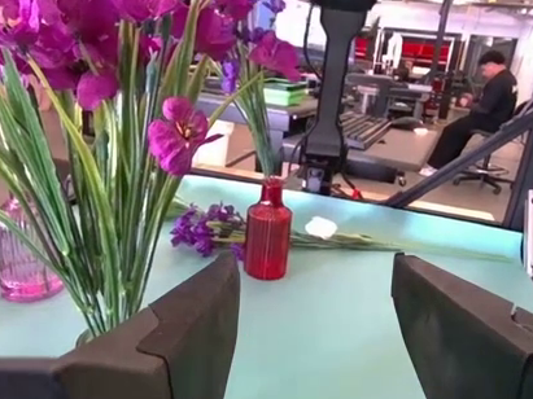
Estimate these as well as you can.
Counting pixel columns from the left edge, does the purple flower seen at (178, 131) come after the middle column?
Answer:
No
If the purple flower seen at (178, 131) were turned to face toward the unlabelled red vase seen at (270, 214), which way would it face in the image, left or right?
Answer:
Right
If the two objects were slid sideways until they lined up along the camera's line of sight, which would block the other from view, the unlabelled red vase or the purple flower seen at (178, 131)?
Answer:
The purple flower
Considering only the purple flower seen at (178, 131) and the unlabelled red vase, is the purple flower seen at (178, 131) in the background or the foreground?
Answer:
The foreground
Taking image rows numbered from the top, is the row of the purple flower seen at (178, 131) minus the row of the unlabelled red vase positive or negative?
Answer:
Negative
